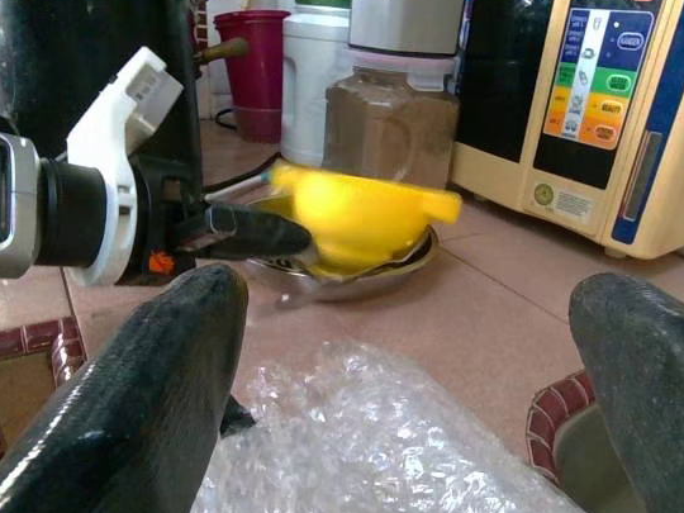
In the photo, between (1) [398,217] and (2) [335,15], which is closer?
(1) [398,217]

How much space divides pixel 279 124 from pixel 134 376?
26.40 inches

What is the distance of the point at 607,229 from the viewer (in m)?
0.41

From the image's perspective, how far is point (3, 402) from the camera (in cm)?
29.5

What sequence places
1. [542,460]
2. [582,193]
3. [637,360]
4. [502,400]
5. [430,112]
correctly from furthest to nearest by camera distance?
[430,112] → [582,193] → [502,400] → [542,460] → [637,360]

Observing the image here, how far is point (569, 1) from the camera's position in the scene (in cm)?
40.0

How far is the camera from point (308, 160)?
0.61m

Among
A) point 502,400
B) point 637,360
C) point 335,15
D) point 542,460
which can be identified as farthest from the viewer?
point 335,15

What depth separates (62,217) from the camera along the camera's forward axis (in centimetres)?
21.7

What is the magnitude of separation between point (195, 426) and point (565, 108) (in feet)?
1.40

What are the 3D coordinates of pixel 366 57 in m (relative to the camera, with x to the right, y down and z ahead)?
(0.023, -0.187, 0.477)

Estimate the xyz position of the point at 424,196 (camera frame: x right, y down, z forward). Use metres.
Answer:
(0.057, -0.042, 0.352)

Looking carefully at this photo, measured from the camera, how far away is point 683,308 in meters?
0.07

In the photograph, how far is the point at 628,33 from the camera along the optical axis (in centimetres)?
36.7

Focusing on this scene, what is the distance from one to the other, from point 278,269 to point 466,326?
130 millimetres

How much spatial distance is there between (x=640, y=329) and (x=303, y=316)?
0.27 meters

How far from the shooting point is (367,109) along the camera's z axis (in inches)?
18.68

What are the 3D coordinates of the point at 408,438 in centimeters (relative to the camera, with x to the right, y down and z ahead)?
(2.5, 6.9, 19.0)

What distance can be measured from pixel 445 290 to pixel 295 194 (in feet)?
0.42

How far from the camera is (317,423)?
0.676ft

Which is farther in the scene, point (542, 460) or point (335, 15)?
point (335, 15)

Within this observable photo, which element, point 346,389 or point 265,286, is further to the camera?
point 265,286

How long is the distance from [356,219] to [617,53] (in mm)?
241
